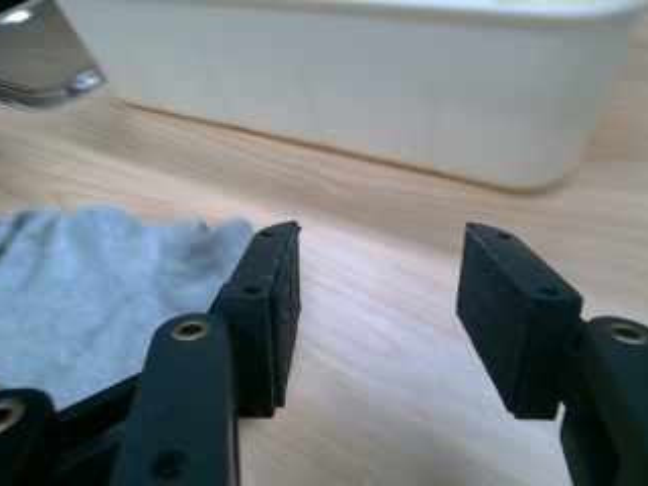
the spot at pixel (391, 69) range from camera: 6.5in
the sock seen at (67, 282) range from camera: 7.0in
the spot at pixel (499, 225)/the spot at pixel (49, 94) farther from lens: the spot at pixel (49, 94)
